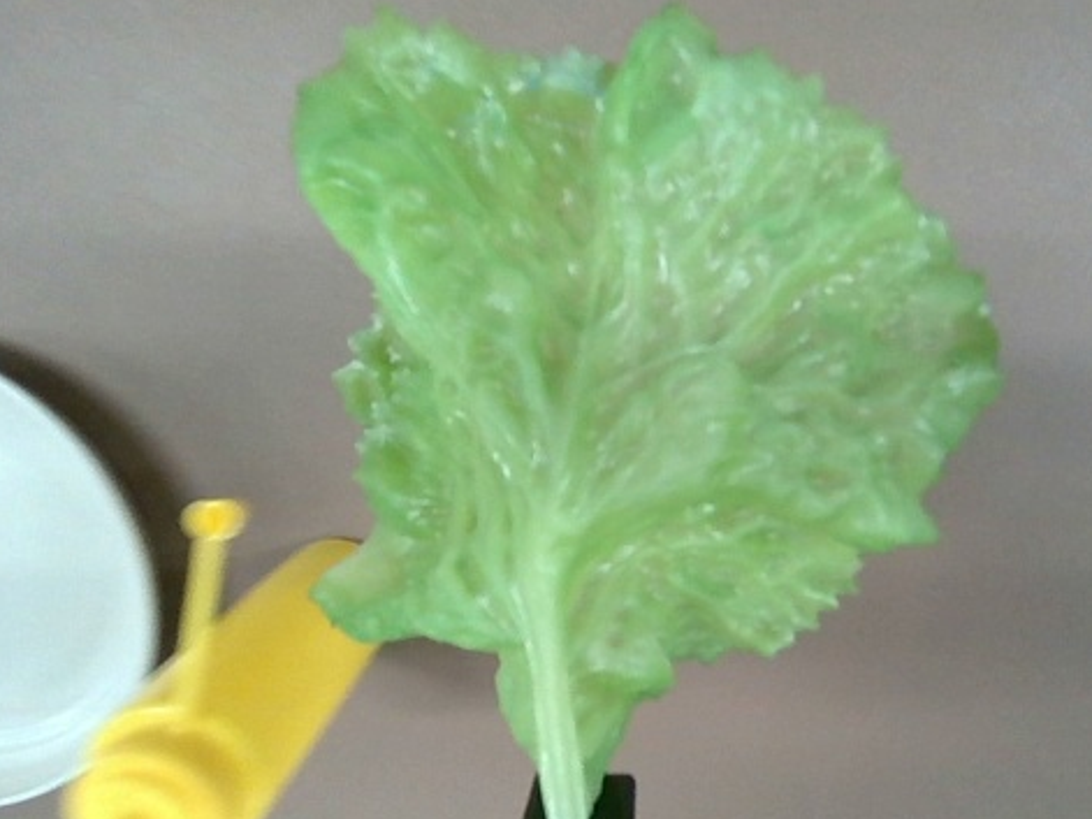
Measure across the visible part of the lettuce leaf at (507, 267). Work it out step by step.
Physical size ≈ 12.1 cm
Endpoints: (330, 75), (822, 609)
Size in the image = √((822 - 330)² + (609 - 75)²) = 726 px
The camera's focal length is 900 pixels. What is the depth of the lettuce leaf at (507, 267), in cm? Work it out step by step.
Depth = focal length · physical size / size in the image = 900 · 12.1 / 726 = 15.0 cm
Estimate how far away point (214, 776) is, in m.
0.228
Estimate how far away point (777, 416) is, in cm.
14.7
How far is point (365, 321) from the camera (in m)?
0.322
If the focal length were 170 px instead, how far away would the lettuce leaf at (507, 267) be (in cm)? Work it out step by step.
Depth = focal length · physical size / size in the image = 170 · 12.1 / 726 = 2.8 cm
